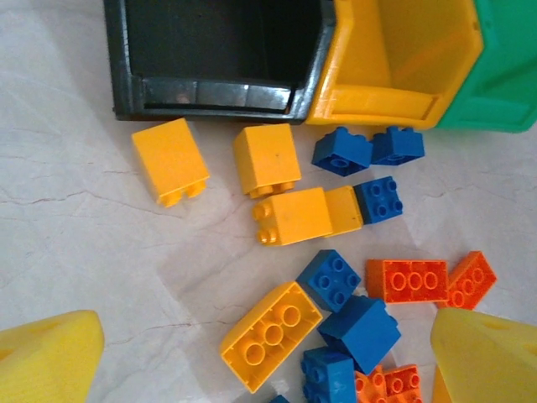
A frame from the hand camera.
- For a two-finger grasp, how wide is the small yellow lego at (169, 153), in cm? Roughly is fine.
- I'd say 3 centimeters.
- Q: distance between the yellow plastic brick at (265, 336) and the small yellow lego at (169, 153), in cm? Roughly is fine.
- About 13 centimeters apart.
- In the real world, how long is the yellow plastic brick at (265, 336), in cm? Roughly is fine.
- around 6 centimeters
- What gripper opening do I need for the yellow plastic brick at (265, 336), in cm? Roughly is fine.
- Close to 4 centimeters.
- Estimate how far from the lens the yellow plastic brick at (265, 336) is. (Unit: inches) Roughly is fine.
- 8 inches or so.
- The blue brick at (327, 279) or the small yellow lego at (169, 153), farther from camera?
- That's the blue brick.
